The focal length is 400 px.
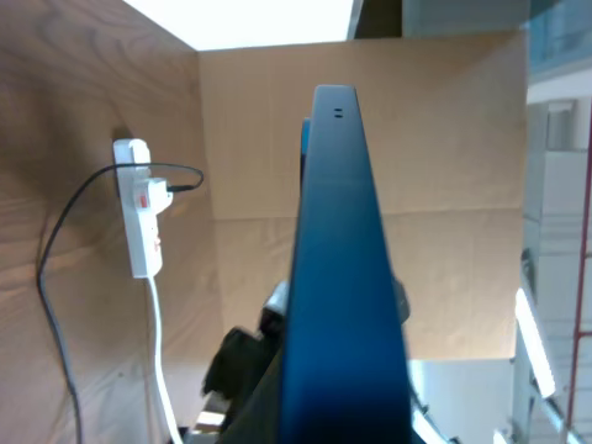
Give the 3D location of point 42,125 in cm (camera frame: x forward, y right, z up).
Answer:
(44.2, -26.8, 10.3)

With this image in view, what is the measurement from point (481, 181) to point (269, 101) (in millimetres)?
537

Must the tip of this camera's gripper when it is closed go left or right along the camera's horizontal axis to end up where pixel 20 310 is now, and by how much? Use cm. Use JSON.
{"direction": "left", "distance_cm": 26.9}

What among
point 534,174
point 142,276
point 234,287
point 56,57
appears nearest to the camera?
point 56,57

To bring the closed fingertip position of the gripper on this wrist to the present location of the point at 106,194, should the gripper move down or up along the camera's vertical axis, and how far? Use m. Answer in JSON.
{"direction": "up", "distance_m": 0.071}

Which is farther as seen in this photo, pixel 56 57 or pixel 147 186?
pixel 147 186

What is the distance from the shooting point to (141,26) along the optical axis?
2.237ft

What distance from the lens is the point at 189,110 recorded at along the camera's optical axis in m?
0.890

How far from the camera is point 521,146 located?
0.890 metres

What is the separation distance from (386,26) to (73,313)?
233.9 centimetres

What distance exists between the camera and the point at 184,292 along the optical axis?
821 mm

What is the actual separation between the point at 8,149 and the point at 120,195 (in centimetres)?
19.8

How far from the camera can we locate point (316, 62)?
0.914 metres

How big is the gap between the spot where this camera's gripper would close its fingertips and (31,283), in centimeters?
42.0

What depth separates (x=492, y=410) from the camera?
341.8cm

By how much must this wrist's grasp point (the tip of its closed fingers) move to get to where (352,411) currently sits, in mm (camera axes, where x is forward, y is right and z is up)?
(-43, 1, 9)

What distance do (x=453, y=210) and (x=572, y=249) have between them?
94.29 inches

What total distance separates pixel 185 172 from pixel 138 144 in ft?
0.867

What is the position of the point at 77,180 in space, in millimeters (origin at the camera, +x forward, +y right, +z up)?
(496, -261, 49)

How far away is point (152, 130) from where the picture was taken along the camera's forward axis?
2.315ft

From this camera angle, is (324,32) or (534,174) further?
(534,174)

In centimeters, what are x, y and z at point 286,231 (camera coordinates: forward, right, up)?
(101.9, -2.2, -2.3)

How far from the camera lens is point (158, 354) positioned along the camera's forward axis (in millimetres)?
660

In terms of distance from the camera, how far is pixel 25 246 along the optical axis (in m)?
0.411

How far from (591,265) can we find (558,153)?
2.816 feet

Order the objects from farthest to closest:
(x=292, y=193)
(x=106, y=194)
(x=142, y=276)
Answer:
(x=292, y=193), (x=142, y=276), (x=106, y=194)
